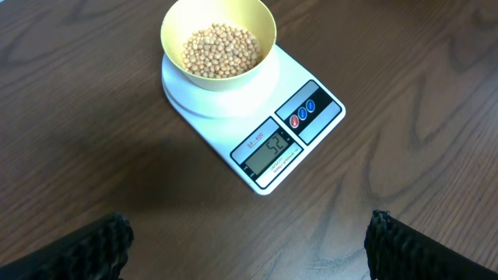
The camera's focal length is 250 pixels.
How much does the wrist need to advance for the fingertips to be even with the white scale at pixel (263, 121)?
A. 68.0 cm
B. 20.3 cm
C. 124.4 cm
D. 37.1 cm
B
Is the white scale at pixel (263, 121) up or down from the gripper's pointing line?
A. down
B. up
A
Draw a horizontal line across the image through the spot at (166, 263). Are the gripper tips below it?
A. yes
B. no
B
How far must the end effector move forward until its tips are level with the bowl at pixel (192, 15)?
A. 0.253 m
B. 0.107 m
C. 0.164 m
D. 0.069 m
A
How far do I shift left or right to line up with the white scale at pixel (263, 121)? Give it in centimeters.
1.5 cm to the right
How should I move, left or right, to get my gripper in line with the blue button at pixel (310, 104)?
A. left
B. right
B
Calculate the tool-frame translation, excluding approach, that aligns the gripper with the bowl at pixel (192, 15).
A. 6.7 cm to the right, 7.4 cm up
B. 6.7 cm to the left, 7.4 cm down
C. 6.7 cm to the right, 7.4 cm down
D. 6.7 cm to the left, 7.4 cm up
D
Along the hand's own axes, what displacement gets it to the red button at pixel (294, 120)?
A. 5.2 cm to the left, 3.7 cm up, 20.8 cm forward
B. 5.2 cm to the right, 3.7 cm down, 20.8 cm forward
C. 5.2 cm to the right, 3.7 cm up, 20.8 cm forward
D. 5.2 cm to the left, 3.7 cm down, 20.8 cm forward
B
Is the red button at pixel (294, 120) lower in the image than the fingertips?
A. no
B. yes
A
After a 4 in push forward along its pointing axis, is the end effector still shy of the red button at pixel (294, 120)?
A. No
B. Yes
B
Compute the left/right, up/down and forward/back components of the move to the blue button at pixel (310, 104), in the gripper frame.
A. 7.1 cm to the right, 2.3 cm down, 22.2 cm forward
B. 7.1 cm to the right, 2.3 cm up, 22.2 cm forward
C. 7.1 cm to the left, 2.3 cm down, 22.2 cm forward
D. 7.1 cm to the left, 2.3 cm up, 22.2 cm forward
A
